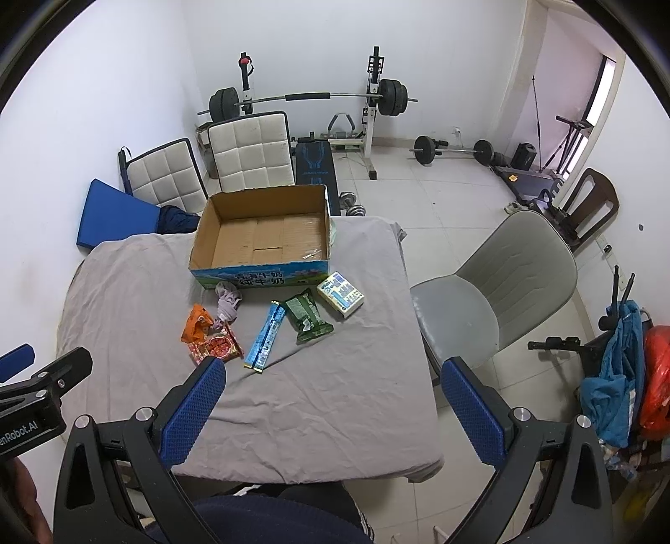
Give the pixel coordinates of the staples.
I'd need a view that shows the staples, and this one doesn't.
Looking at this photo, what's the depth of the spot at pixel (x=255, y=416)? A rough figure will do. Reply in plain English.
About 46 centimetres.
Distance from camera to the green packet: does it exceed 30 centimetres?
yes
Need to know the nearer one: the barbell rack or the spot at pixel (x=373, y=273). Reply in plain English.
The spot at pixel (x=373, y=273) is closer to the camera.
Need the closer of the spot at pixel (x=535, y=170) and the bundled lilac sock to the camera. Reply in plain English.
Pretty sure it's the bundled lilac sock.
What distance is there between the spot at pixel (x=526, y=269) and the spot at pixel (x=500, y=184)? A rough figure will do. Reply in plain English.
Just about 199 centimetres.
